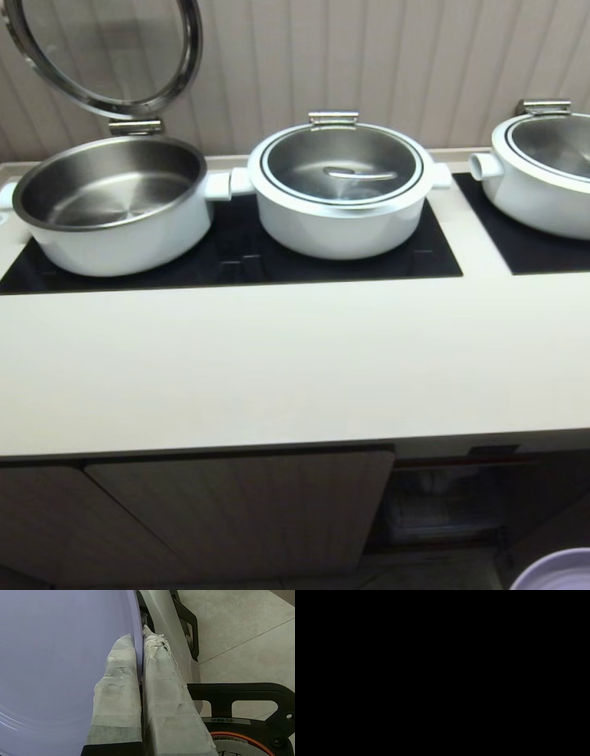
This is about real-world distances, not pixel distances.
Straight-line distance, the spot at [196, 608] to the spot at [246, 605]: 185 millimeters.
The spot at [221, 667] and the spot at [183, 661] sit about 354 millimeters from each other.
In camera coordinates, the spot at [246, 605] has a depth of 1038 millimeters.
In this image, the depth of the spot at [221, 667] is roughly 1165 millimeters.
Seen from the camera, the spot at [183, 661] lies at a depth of 872 millimeters.
